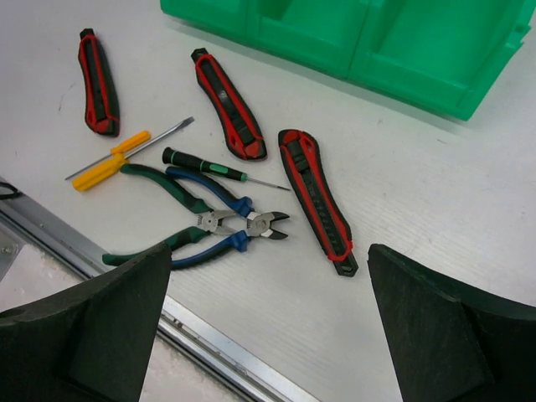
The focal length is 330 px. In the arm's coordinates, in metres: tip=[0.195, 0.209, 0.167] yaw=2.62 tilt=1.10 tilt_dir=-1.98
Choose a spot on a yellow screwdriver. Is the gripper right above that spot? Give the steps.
Yellow screwdriver: pixel (112, 159)
Spot straight below the gripper: (308, 270)
Offset right in the image ≈ -0.218 m
Offset up in the image ≈ 0.127 m
Image right, in the arm's axes = (cos(yaw), sin(yaw)) = (cos(2.62), sin(2.62)) = (-0.867, 0.498)
Image up, in the arm's axes = (-sin(yaw), cos(yaw)) = (-0.498, -0.867)
Move = offset right * image right + offset up * image up = -0.218 * (-0.867, 0.498) + 0.127 * (-0.498, -0.867) = (0.126, -0.219) m
New position = tip + move = (0.195, 0.209) + (0.126, -0.219) = (0.321, -0.010) m
Length of the move = sqrt(0.126^2 + (-0.219)^2) = 0.253 m
Lined up (within 0.02 m)? 0.253 >= 0.02, so no
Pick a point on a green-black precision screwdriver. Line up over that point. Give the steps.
Green-black precision screwdriver: pixel (210, 165)
Spot straight below the gripper: (308, 270)
Offset right in the image ≈ -0.099 m
Offset up in the image ≈ 0.110 m
Image right, in the arm's axes = (cos(yaw), sin(yaw)) = (cos(2.62), sin(2.62)) = (-0.867, 0.498)
Image up, in the arm's axes = (-sin(yaw), cos(yaw)) = (-0.498, -0.867)
Move = offset right * image right + offset up * image up = -0.099 * (-0.867, 0.498) + 0.110 * (-0.498, -0.867) = (0.031, -0.145) m
New position = tip + move = (0.195, 0.209) + (0.031, -0.145) = (0.226, 0.064) m
Length of the move = sqrt(0.031^2 + (-0.145)^2) = 0.148 m
Already lined up (within 0.02 m)? 0.148 >= 0.02, so no
